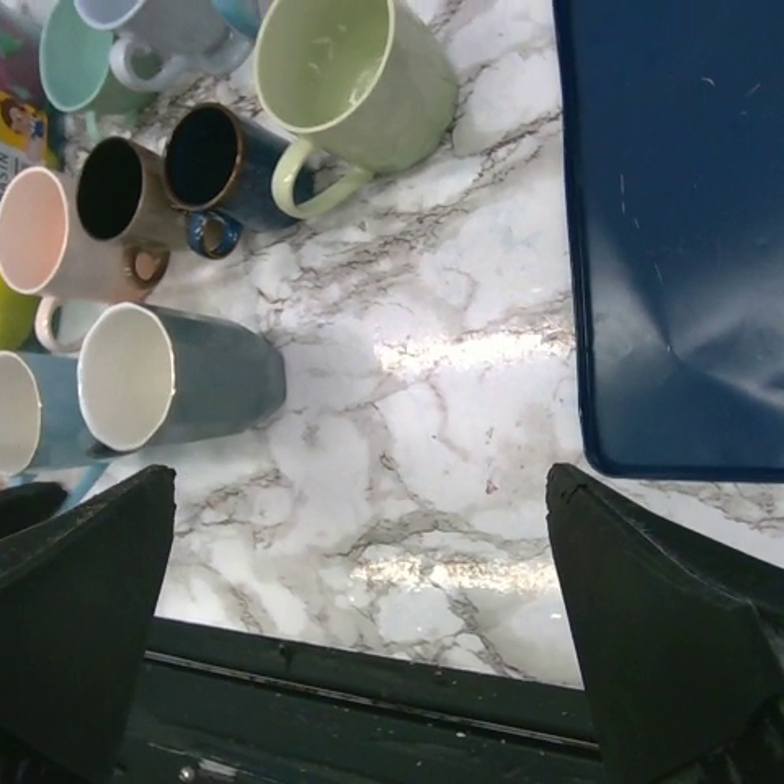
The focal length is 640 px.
- the dark mug located at (219,159) horizontal side vs hand: Left.
- tool tip to the green mug located at (368,113): 23.5 centimeters.
- remaining gripper advance to the dark mug located at (219,159): 30.5 centimeters.
- the glossy dark blue tray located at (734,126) left-right relation to gripper: Right.
- forward reach from fingertips to the glossy dark blue tray: 21.5 centimeters.
